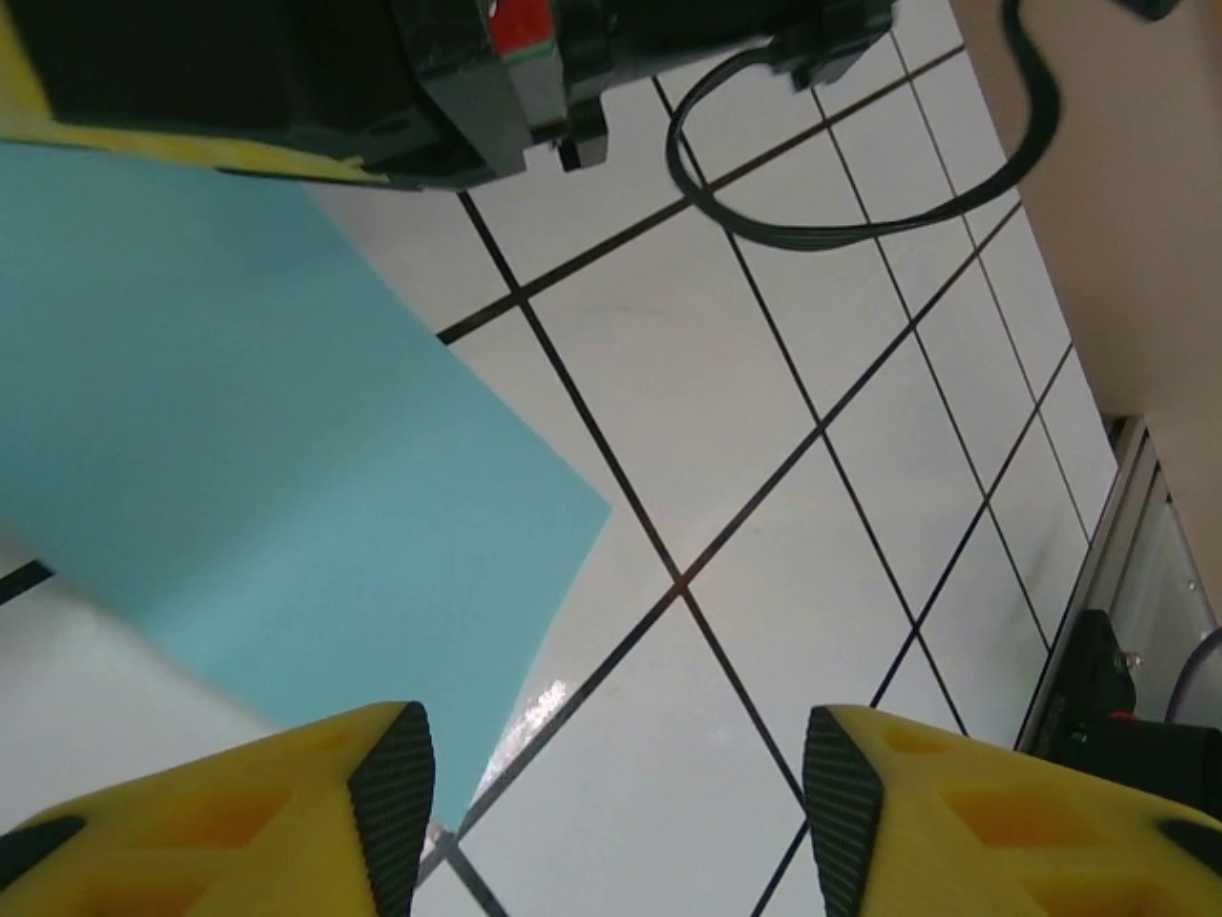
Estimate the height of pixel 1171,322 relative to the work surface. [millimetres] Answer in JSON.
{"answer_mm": 35}
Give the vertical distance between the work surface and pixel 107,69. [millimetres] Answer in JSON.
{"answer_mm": 66}
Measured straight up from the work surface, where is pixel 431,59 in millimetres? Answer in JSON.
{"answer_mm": 106}
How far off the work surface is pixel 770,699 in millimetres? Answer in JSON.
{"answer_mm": 0}
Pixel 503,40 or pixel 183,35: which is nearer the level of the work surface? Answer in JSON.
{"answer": "pixel 183,35"}
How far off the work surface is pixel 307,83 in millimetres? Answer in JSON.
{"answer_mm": 81}
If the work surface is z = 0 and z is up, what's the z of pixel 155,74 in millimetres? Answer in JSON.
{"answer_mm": 70}
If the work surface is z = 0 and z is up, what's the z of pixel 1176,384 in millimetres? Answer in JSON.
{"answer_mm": 26}
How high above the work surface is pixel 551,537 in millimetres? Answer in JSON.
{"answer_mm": 0}
